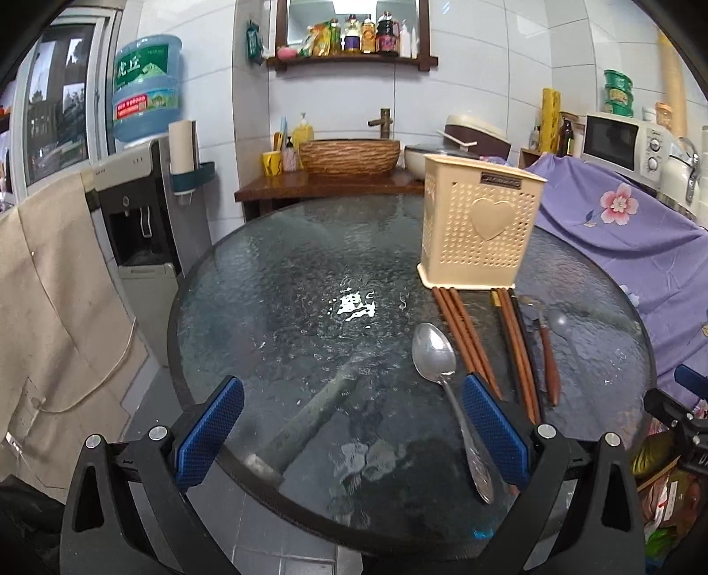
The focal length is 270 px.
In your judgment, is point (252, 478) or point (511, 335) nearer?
point (252, 478)

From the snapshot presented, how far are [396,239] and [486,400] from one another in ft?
1.281

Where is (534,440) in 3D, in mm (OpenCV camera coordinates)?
(56, 44, 61)

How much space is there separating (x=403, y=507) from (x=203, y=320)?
0.883 ft

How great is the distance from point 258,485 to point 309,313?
18.5cm

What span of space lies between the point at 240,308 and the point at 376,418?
0.647ft

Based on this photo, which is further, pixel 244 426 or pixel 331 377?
pixel 331 377

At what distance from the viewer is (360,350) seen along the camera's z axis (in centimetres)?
24.4

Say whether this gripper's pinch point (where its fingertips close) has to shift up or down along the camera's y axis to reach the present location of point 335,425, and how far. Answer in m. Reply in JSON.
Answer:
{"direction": "down", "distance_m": 0.058}

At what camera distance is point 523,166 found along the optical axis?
1.093 m

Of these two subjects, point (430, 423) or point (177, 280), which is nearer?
point (430, 423)

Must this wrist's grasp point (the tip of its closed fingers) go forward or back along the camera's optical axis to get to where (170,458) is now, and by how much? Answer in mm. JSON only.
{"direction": "back", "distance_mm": 74}

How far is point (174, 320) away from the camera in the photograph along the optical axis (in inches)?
10.71

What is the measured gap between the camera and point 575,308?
0.290 metres

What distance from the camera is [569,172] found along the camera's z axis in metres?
0.731

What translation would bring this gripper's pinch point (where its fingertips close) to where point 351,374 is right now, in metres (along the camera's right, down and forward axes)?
(-0.001, 0.029, 0.090)

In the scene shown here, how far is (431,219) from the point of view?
0.936 ft

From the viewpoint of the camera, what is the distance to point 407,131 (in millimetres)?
1084

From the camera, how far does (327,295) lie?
31.5 centimetres

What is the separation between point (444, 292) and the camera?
1.004ft

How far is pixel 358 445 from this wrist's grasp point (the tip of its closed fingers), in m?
0.077

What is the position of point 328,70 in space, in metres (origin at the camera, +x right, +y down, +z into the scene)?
(-0.112, -1.038, 0.917)

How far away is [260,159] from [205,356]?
105.6 cm

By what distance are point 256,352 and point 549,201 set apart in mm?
962

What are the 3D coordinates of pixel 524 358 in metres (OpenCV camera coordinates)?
(0.163, 0.058, 0.217)

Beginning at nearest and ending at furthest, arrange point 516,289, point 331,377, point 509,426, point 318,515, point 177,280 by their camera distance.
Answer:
point 509,426
point 318,515
point 331,377
point 516,289
point 177,280

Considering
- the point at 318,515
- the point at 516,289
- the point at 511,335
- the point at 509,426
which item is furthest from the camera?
the point at 516,289
